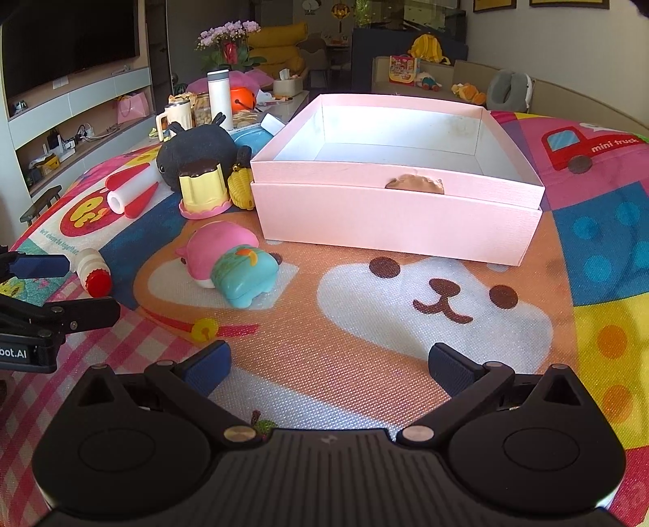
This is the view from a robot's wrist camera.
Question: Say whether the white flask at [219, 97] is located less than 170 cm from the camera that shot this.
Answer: yes

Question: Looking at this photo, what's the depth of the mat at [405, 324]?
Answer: Maybe 16.6 cm.

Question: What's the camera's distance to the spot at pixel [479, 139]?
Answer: Close to 28.9 cm.

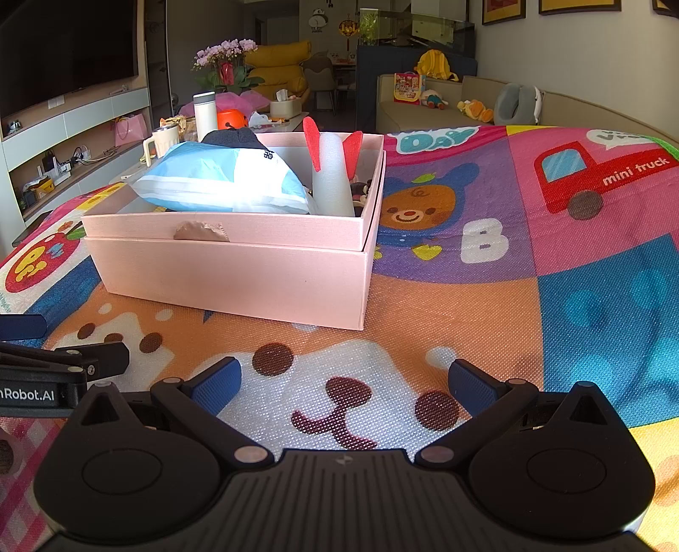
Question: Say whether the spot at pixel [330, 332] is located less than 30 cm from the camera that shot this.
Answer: yes

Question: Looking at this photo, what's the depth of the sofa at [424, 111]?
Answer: Maybe 148.8 cm.

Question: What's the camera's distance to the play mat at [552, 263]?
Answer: Close to 16.7 cm.

